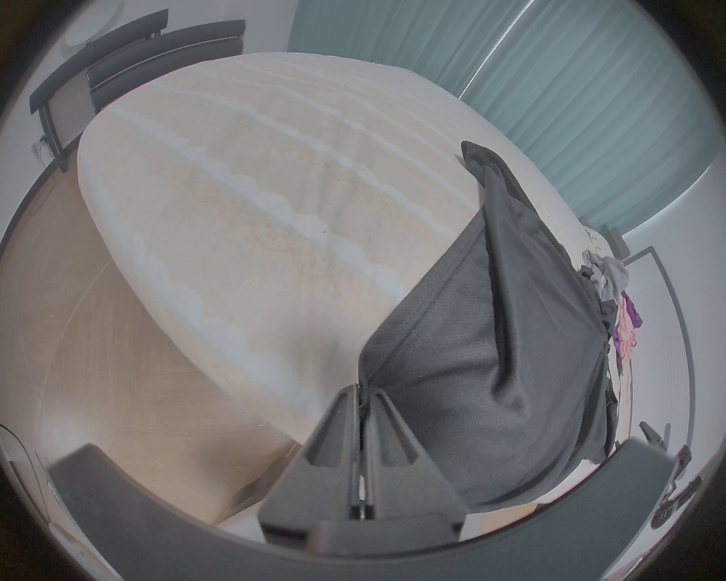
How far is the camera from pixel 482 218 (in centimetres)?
18.2

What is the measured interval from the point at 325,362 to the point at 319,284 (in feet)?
0.13

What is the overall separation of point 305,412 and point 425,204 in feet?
0.57

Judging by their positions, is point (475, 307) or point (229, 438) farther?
point (229, 438)

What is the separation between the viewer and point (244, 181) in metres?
0.11

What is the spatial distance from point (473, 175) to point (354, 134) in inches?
7.12

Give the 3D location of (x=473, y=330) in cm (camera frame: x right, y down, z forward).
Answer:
(7.4, 2.6, 11.8)

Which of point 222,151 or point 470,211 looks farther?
point 470,211

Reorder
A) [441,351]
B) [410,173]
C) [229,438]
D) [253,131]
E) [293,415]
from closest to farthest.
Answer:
[293,415]
[441,351]
[253,131]
[410,173]
[229,438]

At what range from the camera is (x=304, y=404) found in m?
0.08

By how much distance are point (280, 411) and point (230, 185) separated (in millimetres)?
137

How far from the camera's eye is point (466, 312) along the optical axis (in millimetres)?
121

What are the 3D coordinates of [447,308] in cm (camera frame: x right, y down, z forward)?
(5.4, 1.1, 11.8)

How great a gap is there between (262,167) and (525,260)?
0.26 metres

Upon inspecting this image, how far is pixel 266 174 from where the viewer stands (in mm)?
115

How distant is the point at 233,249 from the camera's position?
3.65 inches

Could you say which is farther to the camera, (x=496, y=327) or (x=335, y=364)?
(x=496, y=327)

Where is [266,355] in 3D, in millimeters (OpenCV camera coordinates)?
(-45, 30, 84)

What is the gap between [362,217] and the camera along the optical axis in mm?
128

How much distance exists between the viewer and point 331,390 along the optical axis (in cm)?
8.7

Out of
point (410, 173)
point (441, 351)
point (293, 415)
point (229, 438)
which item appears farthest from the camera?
point (229, 438)

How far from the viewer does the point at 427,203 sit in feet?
0.53

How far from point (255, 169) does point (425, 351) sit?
163 millimetres
